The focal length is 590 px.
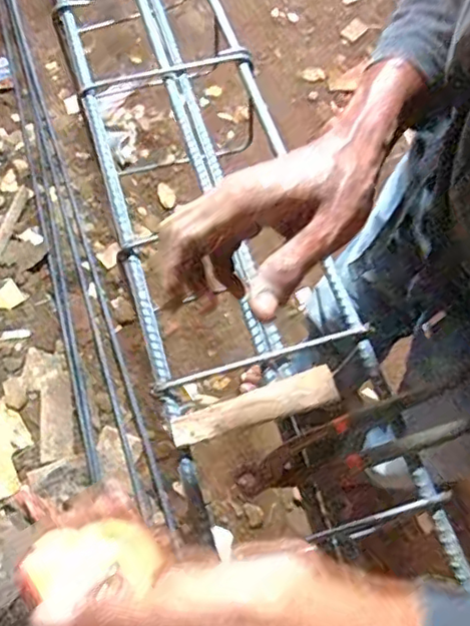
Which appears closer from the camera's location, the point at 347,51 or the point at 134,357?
the point at 134,357

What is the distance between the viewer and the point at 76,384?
1.339 metres

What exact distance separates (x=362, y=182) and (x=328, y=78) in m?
1.379

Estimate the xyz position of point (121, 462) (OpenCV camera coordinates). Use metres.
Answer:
(-0.249, 0.326, 1.286)

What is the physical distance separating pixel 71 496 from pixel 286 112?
1.096 metres

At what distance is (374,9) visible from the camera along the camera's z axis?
1.672m

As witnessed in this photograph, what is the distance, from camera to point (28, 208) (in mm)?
1488

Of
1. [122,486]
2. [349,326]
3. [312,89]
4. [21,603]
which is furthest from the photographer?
[312,89]

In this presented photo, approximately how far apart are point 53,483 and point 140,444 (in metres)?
0.201

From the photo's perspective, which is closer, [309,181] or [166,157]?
[309,181]

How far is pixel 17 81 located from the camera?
5.285ft

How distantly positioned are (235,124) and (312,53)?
31.3cm

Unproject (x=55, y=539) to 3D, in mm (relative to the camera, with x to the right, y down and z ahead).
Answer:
(-97, 122, 316)

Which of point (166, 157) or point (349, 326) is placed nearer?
point (349, 326)

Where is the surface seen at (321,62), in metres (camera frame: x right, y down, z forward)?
(0.237, -0.695, 1.633)

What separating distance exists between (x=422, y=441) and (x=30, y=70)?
1555 mm

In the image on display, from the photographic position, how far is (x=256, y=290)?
14.04 inches

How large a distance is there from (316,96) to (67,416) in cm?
105.3

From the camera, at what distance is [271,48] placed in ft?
5.446

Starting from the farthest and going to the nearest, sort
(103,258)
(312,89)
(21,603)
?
(312,89)
(103,258)
(21,603)

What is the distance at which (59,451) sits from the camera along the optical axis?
4.165 feet

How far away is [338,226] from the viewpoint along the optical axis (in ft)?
1.198

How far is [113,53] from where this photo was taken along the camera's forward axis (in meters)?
1.632
